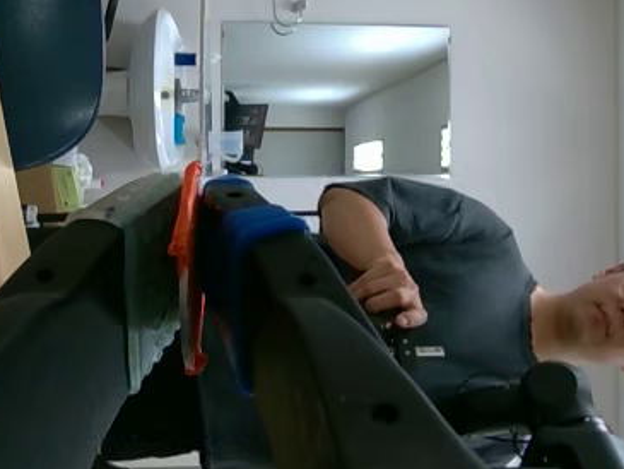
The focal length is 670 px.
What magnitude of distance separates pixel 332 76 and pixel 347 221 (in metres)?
2.34

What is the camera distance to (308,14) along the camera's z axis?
9.317ft

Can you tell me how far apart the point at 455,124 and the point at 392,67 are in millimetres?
472

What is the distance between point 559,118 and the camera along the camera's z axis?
296.8 cm

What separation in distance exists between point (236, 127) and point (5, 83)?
2664 mm

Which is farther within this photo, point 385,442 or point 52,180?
point 52,180

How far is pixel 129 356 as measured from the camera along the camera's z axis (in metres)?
0.10

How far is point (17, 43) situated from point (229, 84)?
112.72 inches

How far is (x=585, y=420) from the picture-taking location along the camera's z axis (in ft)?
3.32

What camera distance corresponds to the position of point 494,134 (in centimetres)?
295.6

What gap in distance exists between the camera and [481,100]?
2.94 metres

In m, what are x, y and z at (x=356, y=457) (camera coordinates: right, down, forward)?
(0.004, 0.021, 0.064)

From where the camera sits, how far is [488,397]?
3.587 ft

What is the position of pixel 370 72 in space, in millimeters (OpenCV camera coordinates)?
(279, -786, 3236)

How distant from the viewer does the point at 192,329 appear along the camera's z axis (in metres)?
0.12

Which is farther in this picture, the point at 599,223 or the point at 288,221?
the point at 599,223

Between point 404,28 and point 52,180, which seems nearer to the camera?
point 52,180
